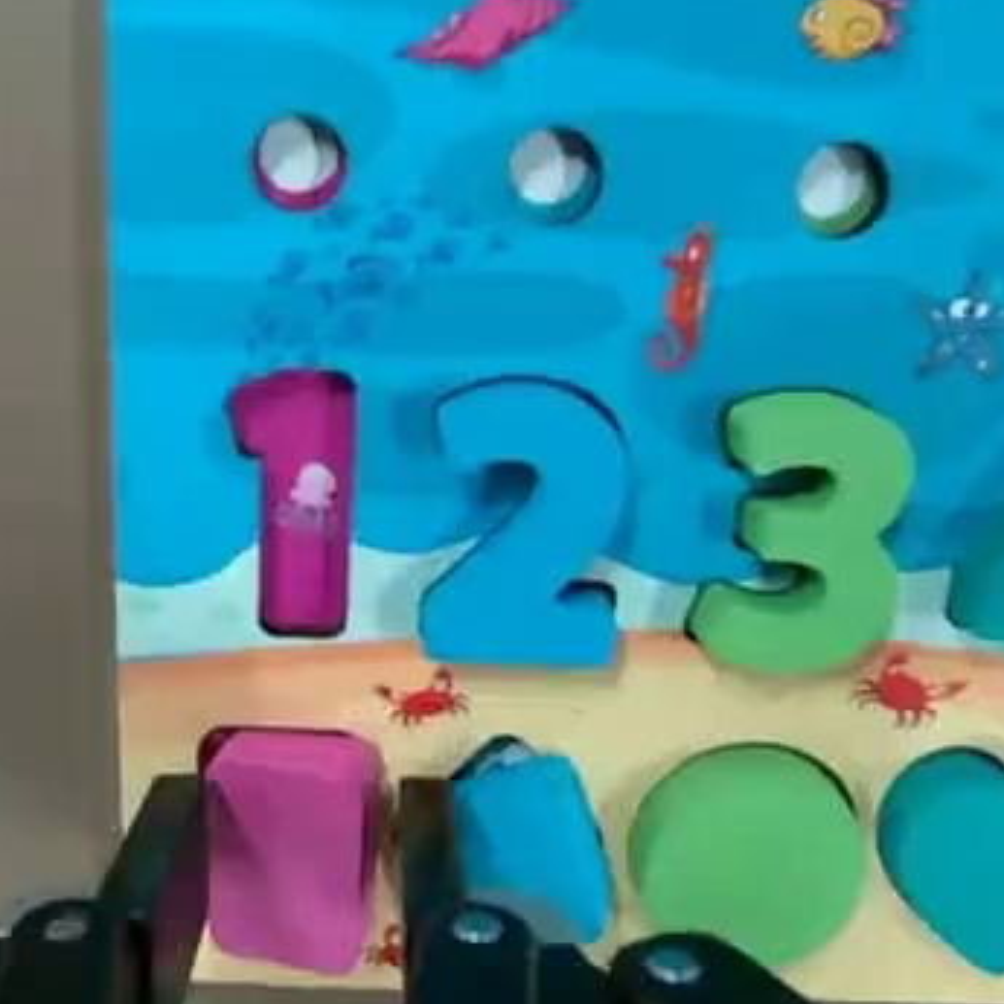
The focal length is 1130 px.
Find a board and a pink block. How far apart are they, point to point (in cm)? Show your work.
Board: pixel (699, 234), depth ≈ 14.9 cm
Pink block: pixel (292, 825), depth ≈ 16.0 cm
Gap across the image ≈ 9.8 cm
Depth gap = 16.0 − 14.9 = 1.1 cm
Distance = √(gap across the image² + depth gap²) = √(9.8² + 1.1²) = 9.9 cm
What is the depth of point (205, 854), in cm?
14.9
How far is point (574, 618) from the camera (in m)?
0.16
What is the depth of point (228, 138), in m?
0.15
